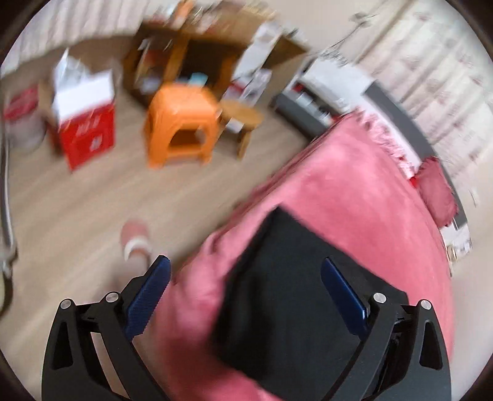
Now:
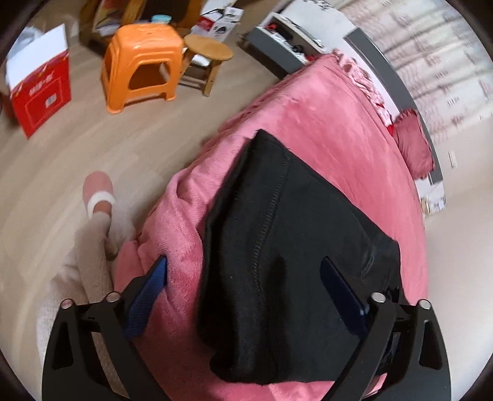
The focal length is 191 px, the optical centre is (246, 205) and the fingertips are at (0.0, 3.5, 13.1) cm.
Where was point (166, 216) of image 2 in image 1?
[198, 266]
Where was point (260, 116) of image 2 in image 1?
[281, 190]
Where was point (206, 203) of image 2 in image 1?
[233, 259]
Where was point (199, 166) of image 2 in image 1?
[230, 232]
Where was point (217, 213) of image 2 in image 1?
[241, 267]
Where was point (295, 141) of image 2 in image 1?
[310, 211]
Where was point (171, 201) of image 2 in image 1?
[204, 257]
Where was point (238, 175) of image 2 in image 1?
[261, 240]
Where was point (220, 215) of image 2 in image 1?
[242, 269]
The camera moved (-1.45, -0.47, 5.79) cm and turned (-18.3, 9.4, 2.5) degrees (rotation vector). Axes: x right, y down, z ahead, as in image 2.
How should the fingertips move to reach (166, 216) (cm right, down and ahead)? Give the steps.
In image 1: (198, 266)
Lens distortion: too large to triangulate
Estimated depth ≈ 13.8 cm
Right of the camera ≈ -6.2 cm
Down from the camera ≈ 0.8 cm
Offset = (right, down, depth) − fingertips = (-6.2, 0.8, 13.8) − (0.0, 3.5, 13.1) = (-6.2, -2.7, 0.7) cm
Is that point where the fingertips would close? no
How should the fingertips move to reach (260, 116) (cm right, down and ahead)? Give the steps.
In image 1: (281, 190)
Lens distortion: small
Without the rotation = (281, 190) rotated by (18.3, -9.4, -2.5) degrees = (248, 124)
Shift in x = 248 − 260 = -12 px
Pixels from centre = 248 − 246 = 2 px
Depth = (focal length × move right − pixels from centre × move ahead) / shift = (191 × (-1.45) − 2 × 5.79) / (-12) = (-276.95 − 11.58) / (-12) = -288.53 / (-12) = 24.0 cm
Right of the camera ≈ 1.8 cm
Down from the camera ≈ -12.1 cm
Offset = (right, down, depth) − fingertips = (1.8, -12.1, 24.0) − (0.0, 3.5, 13.1) = (1.8, -15.6, 10.9) cm
Is that point where the fingertips would close? no
